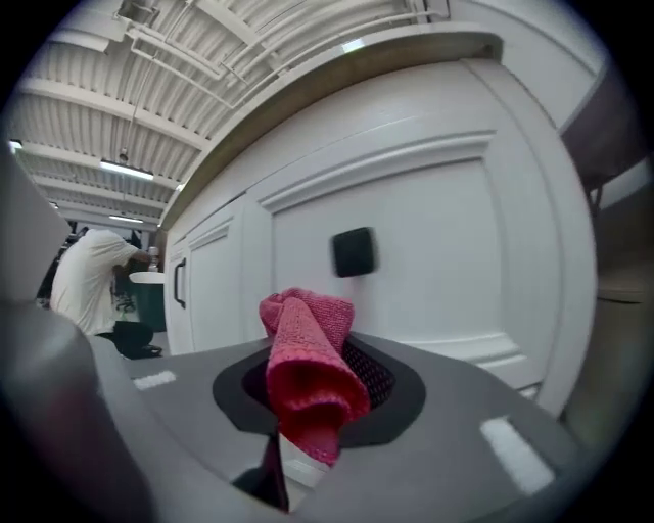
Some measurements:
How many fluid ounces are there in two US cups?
There are 16 US fluid ounces in two US cups.
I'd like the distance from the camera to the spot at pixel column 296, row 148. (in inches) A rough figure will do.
6 inches.
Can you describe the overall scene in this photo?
A wide fisheye view shows a gripper holding a bunched-up piece of fabric in front of white cabinetry with dark hardware. In the background on the left, a person in a light top is leaning forward. Overhead is a corrugated ceiling with exposed pipes and strip lights.
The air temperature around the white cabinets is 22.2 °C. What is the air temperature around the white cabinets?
The air temperature around the white cabinets is 22.2 °C.
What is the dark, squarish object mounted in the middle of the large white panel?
A cabinet knob
